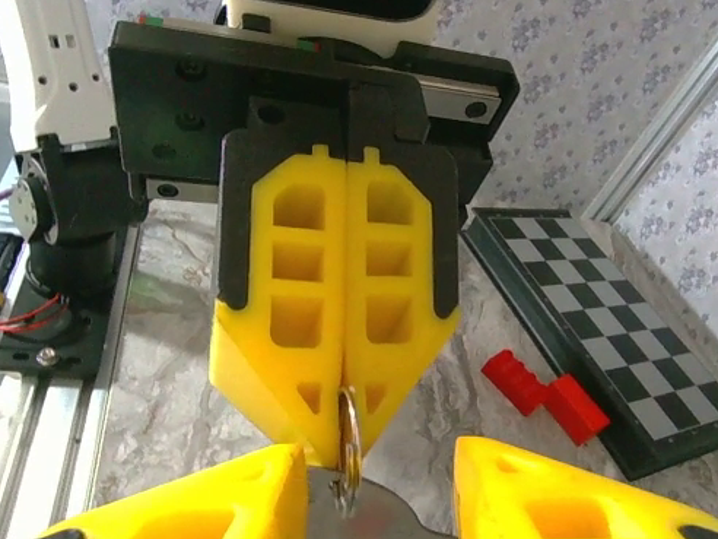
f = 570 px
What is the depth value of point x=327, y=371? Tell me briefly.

Somewhere near 11.1 cm.

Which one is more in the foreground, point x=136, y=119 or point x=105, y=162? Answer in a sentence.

Point x=136, y=119 is closer.

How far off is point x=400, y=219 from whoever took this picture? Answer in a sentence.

Its depth is about 12.8 cm.

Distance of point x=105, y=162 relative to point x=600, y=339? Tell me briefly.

About 51.6 cm, straight-line.

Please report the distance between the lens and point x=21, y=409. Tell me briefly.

40.8 cm.

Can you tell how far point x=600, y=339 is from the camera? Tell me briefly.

Looks like 61.9 cm.

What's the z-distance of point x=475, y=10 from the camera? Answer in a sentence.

I'd estimate 69.8 cm.

